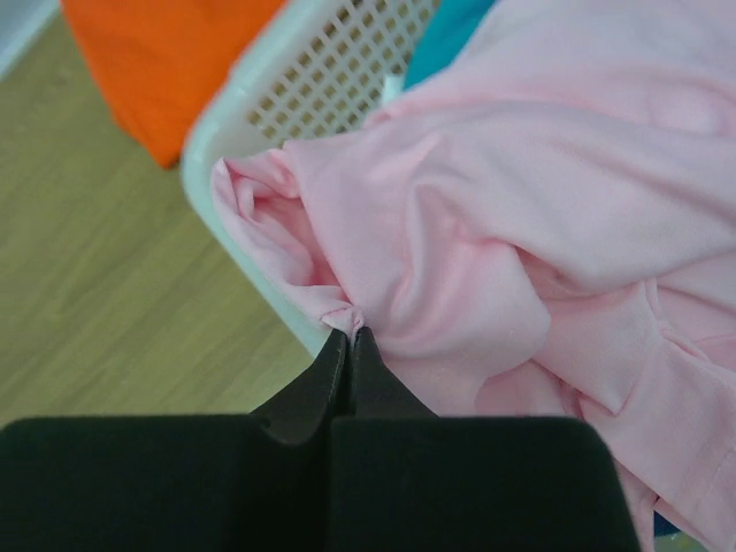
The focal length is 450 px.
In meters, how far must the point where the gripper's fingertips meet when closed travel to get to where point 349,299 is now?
0.014

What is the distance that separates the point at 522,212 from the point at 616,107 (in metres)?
0.066

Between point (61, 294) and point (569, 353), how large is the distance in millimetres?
384

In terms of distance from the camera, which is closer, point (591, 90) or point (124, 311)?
point (591, 90)

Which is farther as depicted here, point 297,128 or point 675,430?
point 297,128

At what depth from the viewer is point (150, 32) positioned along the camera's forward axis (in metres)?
0.327

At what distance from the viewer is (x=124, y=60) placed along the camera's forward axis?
1.090 feet

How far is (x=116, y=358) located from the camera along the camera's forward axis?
0.348 meters

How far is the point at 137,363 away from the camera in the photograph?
34.3 cm

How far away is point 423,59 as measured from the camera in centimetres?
23.9

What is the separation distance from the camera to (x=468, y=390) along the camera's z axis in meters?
0.159

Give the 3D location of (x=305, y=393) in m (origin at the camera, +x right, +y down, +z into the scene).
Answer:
(-0.013, 0.023, 0.091)

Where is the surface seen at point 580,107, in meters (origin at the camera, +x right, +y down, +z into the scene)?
(0.083, -0.067, 0.177)

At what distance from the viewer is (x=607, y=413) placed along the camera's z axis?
170 millimetres

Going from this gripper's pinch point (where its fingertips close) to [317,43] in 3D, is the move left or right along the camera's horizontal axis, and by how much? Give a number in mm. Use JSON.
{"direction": "left", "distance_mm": 23}

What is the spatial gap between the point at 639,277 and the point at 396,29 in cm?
19.3

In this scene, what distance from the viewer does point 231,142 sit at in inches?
9.43

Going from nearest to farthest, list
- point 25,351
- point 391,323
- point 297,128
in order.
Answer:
1. point 391,323
2. point 297,128
3. point 25,351

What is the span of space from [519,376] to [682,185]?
9.0cm

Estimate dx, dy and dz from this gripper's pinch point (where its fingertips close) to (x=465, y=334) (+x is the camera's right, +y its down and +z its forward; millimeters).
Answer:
(37, -1, 2)

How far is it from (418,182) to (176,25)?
0.269 meters

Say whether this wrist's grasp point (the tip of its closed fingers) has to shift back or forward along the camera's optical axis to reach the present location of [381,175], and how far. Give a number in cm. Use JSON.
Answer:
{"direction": "forward", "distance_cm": 2.5}

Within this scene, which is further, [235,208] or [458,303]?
[235,208]

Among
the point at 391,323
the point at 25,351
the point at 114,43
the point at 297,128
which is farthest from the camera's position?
the point at 25,351

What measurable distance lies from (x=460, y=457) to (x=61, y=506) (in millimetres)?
28

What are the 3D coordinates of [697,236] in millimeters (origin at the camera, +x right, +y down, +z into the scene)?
(116, -15, 159)

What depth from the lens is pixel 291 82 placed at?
24.3 centimetres
